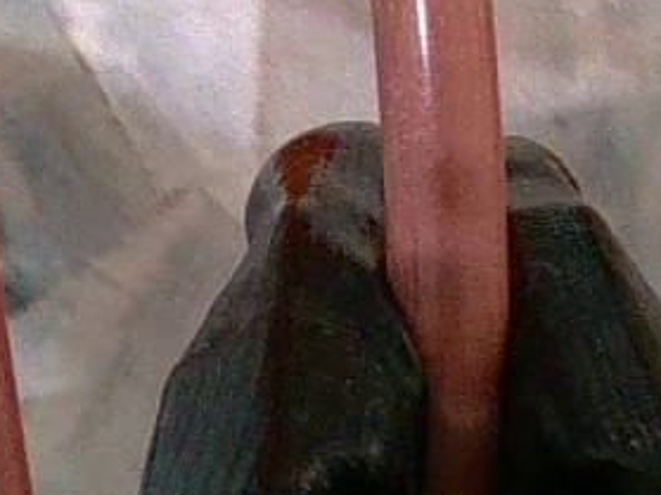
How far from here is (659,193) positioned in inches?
29.80

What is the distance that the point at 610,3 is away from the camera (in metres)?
0.74

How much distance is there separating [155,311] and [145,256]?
1.54 inches

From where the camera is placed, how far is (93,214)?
0.68 metres

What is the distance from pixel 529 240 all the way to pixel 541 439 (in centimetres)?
1.6

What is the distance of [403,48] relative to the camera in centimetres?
6.5

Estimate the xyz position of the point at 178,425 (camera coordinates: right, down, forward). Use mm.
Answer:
(-9, 11, 61)

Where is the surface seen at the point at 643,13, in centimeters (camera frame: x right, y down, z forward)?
(24.7, -18.5, 75.1)

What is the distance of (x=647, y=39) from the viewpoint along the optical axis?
0.75 m

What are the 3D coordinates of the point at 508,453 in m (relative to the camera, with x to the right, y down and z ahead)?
(0.012, 0.013, 0.066)

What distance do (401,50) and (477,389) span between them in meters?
0.02

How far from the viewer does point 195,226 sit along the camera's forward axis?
2.290 ft

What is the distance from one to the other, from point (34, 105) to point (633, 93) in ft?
1.48

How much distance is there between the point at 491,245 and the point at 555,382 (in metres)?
0.01

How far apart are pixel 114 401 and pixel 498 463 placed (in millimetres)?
643

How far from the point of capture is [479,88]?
66 mm

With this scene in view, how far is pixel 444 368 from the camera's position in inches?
2.63

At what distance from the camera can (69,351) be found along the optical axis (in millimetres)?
674
